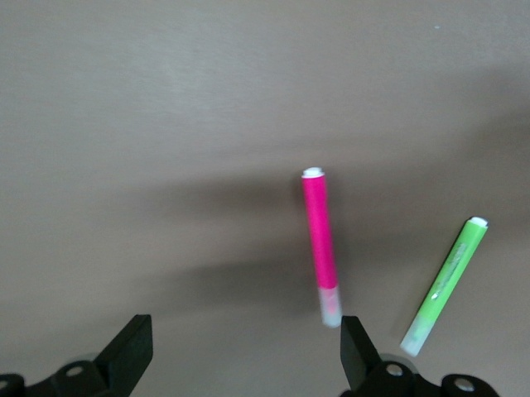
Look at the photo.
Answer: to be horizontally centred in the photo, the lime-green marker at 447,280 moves left.
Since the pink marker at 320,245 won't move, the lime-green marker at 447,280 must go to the left in the image to meet it.
